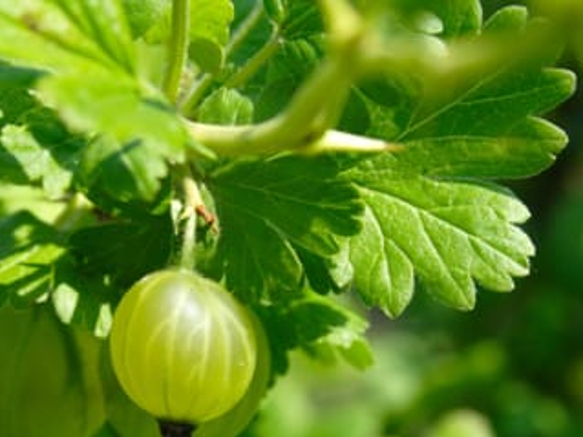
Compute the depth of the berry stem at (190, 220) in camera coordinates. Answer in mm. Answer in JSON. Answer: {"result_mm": 198}
